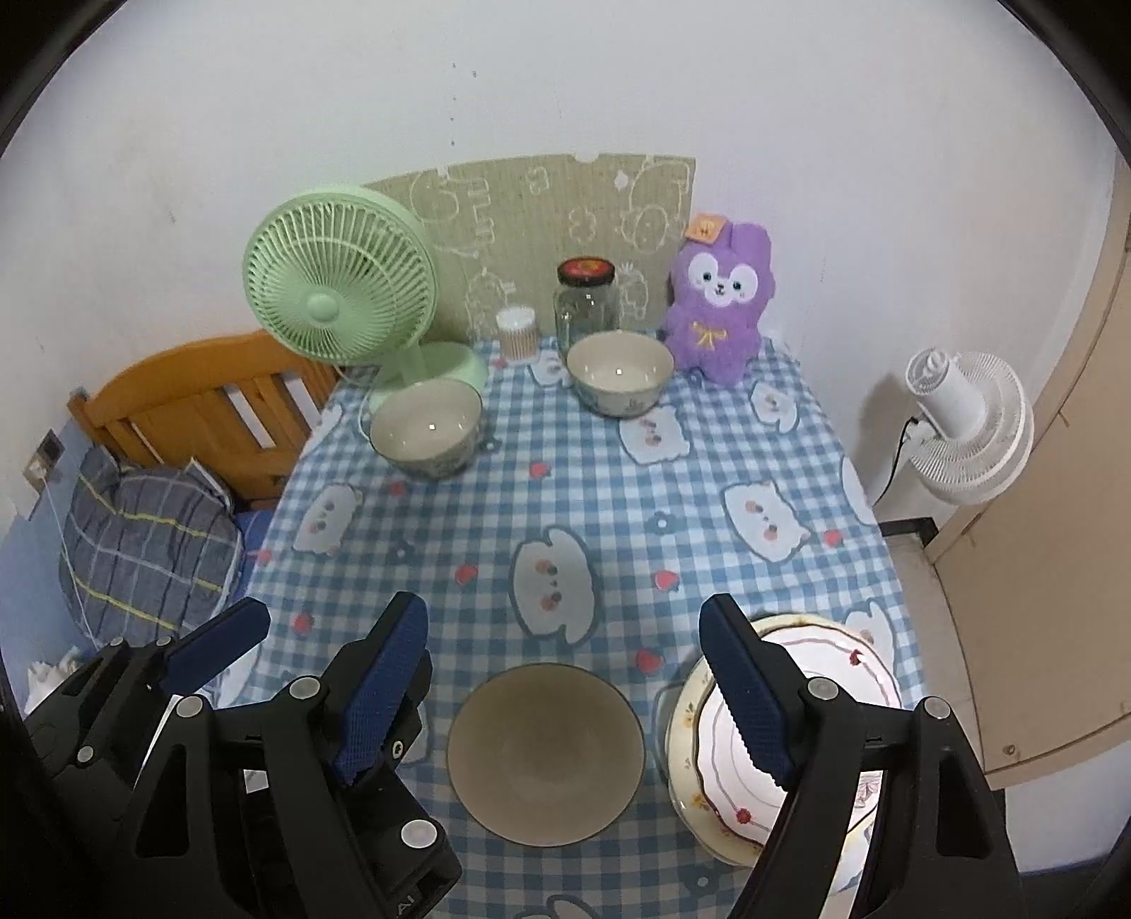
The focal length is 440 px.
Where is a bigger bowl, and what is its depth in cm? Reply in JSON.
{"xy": [622, 371], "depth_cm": 52.4}
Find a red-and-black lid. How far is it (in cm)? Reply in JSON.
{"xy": [575, 272], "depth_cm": 48.5}
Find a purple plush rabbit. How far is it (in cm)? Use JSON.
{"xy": [720, 282], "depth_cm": 47.4}
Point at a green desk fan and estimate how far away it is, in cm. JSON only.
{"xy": [339, 272], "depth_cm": 31.8}
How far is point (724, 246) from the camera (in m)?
0.468
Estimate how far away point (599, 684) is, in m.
0.261
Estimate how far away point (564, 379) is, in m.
0.570
